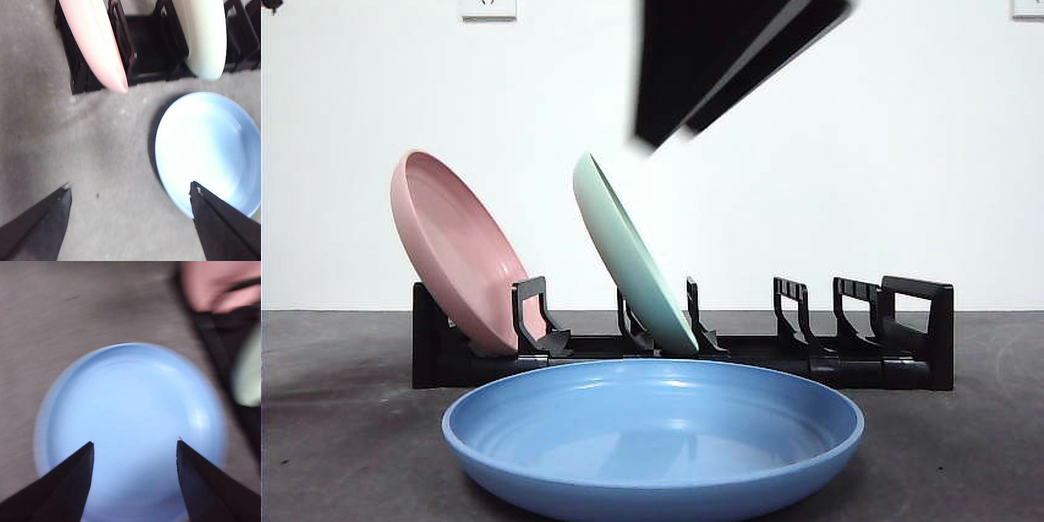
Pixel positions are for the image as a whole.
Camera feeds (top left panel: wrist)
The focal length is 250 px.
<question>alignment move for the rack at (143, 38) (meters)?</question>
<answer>0.019 metres right; 0.071 metres up</answer>
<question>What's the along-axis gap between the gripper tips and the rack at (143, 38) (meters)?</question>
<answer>Around 0.333 metres</answer>
